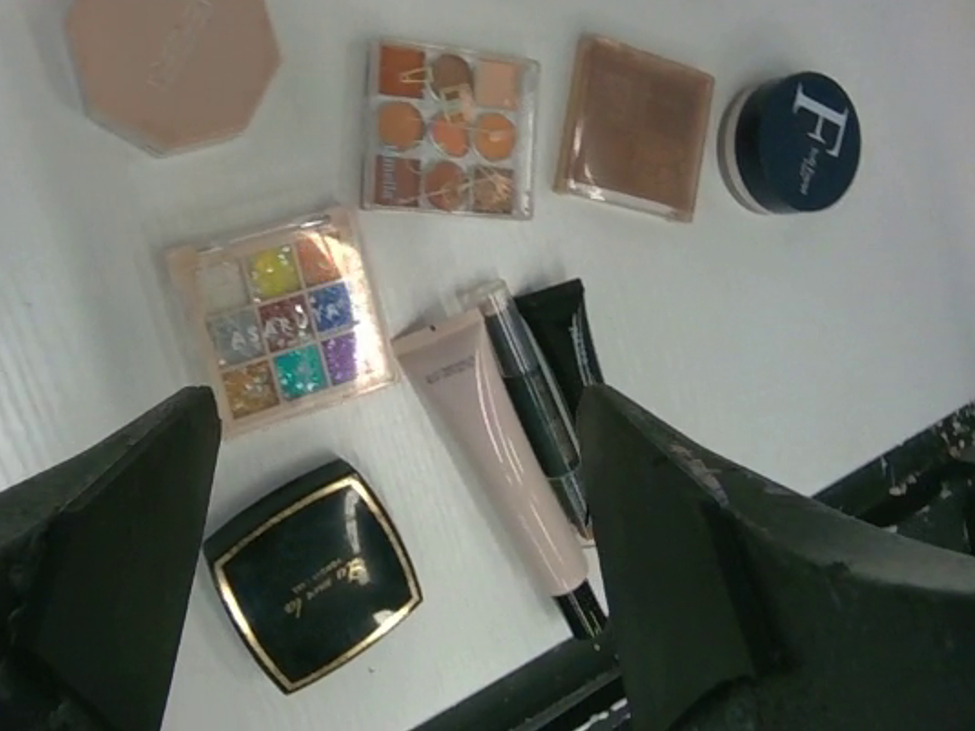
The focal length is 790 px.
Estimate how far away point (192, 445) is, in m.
0.128
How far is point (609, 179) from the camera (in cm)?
33.7
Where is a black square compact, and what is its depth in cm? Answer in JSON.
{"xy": [310, 575], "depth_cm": 28.4}
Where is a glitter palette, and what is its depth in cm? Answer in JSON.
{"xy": [283, 319], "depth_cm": 28.7}
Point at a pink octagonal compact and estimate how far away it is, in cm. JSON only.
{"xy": [170, 41], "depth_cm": 24.7}
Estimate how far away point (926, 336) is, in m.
0.426
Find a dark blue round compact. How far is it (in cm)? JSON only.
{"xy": [795, 139], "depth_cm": 35.0}
